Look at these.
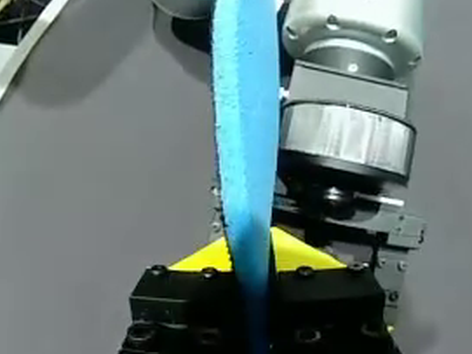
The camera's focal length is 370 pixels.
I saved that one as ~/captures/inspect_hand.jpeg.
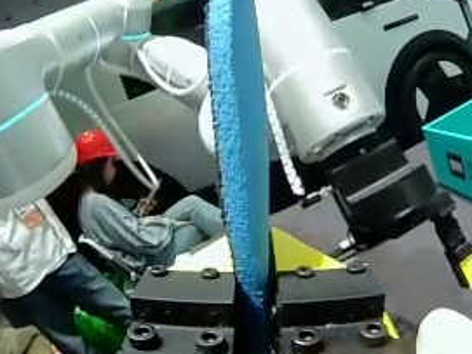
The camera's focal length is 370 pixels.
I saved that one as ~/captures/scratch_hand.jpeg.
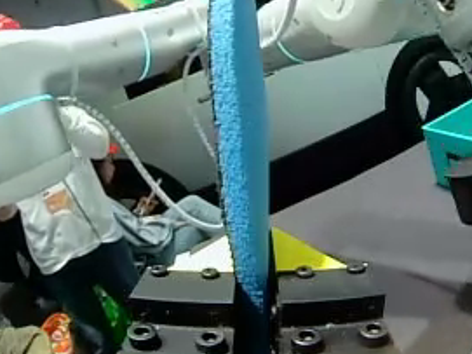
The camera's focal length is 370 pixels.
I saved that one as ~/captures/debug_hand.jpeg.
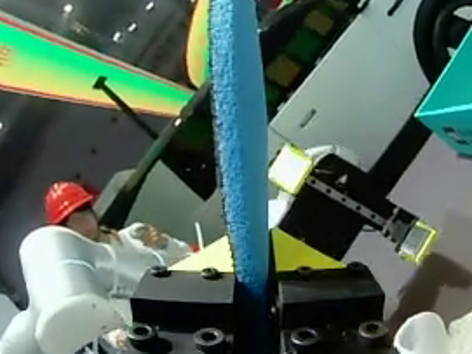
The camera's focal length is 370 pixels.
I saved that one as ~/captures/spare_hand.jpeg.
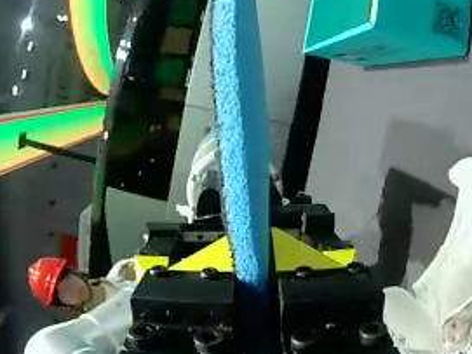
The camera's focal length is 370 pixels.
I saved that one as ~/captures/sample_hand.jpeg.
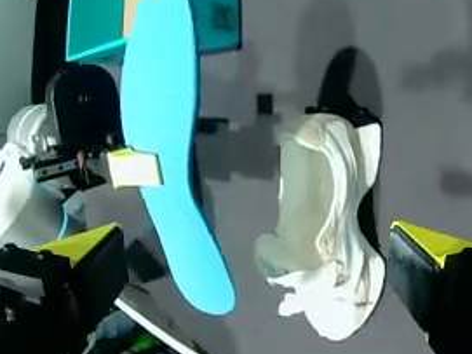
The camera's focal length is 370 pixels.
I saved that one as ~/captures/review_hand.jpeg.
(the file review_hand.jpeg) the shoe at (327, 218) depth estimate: 34.7 cm
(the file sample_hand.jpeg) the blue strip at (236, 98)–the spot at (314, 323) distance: 5.6 cm
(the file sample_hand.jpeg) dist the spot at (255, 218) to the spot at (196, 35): 270.7 cm
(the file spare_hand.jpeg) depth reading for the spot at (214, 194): 287.4 cm
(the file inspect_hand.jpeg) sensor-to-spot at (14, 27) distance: 136.1 cm
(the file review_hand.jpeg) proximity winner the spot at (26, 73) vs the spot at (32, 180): The spot at (32, 180)
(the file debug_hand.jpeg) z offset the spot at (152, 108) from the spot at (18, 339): 108.2 cm
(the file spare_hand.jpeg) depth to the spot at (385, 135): 257.5 cm
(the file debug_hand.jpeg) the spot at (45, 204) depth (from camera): 123.7 cm
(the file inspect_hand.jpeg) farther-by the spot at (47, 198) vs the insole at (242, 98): 22.7 cm
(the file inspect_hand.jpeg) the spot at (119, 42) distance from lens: 37.9 cm
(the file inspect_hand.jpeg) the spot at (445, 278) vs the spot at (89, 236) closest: The spot at (445, 278)
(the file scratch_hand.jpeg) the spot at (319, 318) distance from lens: 8.3 cm
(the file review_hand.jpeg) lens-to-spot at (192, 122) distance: 21.8 cm
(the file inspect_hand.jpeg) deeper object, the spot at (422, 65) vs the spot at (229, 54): The spot at (422, 65)
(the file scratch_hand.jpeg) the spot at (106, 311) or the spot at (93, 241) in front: The spot at (106, 311)
